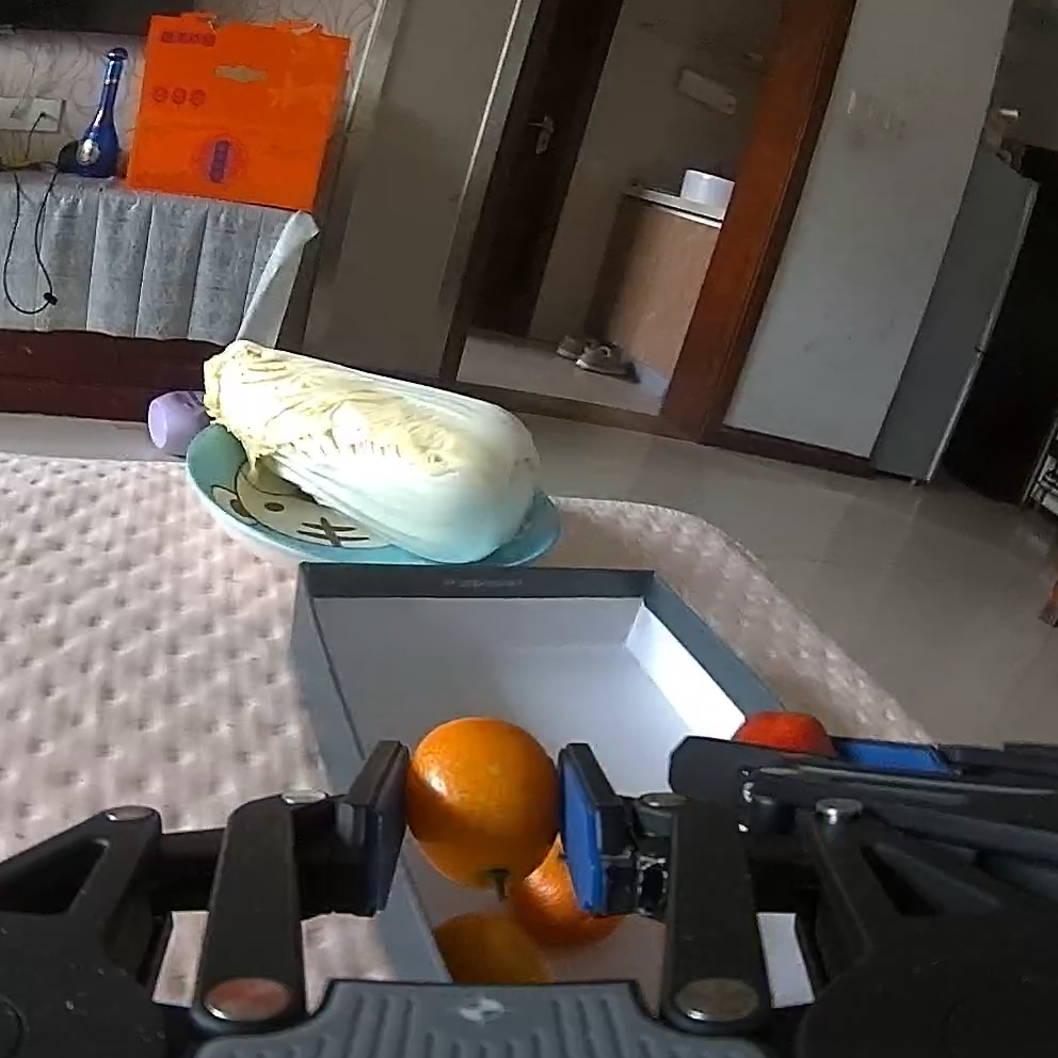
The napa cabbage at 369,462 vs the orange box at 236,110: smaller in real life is the napa cabbage.
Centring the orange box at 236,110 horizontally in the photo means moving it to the right.
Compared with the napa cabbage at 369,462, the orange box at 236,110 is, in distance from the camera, farther.
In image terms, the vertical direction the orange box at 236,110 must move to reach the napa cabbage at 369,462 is down.
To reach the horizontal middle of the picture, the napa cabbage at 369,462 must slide right.
